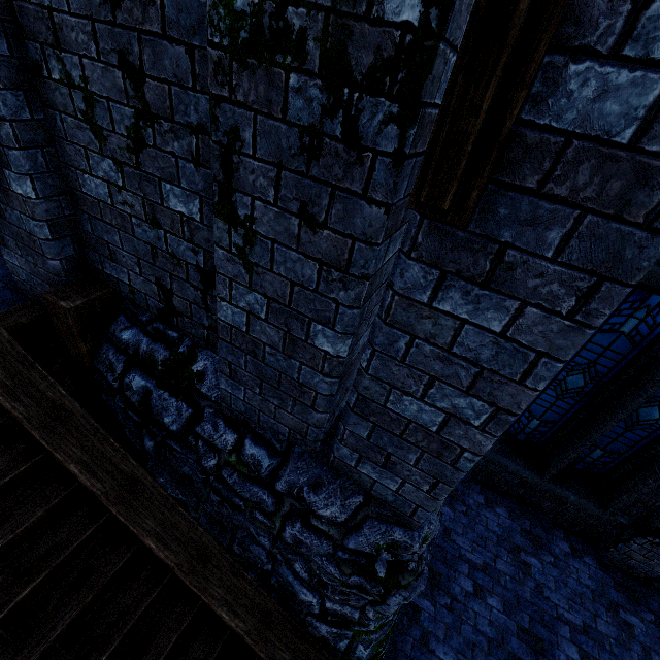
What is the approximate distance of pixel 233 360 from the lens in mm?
2479

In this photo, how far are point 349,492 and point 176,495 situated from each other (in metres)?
2.25

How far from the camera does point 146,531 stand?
290 cm

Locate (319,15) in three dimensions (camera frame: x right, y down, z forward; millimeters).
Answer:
(-38, -1111, 1168)

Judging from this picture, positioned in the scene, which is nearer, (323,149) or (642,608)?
(323,149)

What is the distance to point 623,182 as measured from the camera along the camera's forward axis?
3.34ft

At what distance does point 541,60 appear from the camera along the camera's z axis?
3.11ft

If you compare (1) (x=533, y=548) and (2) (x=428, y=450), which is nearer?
(2) (x=428, y=450)

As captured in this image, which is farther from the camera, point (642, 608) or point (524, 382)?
point (642, 608)

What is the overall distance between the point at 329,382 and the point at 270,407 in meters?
0.70

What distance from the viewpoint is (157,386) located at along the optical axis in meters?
3.06

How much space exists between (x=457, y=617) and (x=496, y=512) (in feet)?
6.37

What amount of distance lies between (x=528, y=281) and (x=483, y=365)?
45cm

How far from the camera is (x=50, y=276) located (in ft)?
10.6

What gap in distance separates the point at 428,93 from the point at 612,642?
24.5 feet

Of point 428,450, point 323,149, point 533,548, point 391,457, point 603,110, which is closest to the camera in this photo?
point 603,110

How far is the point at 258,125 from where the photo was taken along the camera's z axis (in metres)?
1.47

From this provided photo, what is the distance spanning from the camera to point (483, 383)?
1595 mm

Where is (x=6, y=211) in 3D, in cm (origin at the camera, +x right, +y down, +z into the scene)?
(-291, -106, 297)

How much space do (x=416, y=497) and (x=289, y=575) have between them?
1.77 metres

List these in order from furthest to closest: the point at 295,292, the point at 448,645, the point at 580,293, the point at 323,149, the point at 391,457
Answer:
1. the point at 448,645
2. the point at 391,457
3. the point at 295,292
4. the point at 323,149
5. the point at 580,293

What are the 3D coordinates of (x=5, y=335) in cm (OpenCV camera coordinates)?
(-288, 5, 293)

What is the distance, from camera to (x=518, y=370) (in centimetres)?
148
